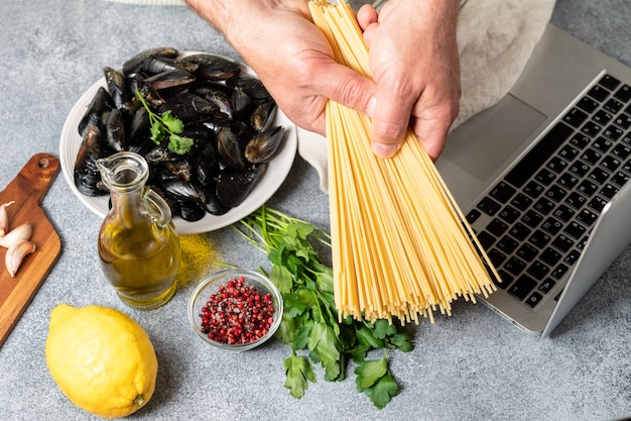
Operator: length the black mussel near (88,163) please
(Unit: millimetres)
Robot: Around 62 mm, longest side.
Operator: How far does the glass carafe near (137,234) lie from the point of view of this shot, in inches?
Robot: Roughly 39.5 in.
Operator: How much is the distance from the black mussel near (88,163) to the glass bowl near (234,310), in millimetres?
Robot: It comes to 186 mm.
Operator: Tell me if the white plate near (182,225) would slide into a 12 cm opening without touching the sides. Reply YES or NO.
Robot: NO.
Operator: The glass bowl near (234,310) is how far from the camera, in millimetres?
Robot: Approximately 1039 mm.
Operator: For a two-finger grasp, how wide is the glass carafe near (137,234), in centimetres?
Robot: Approximately 6.2 cm.
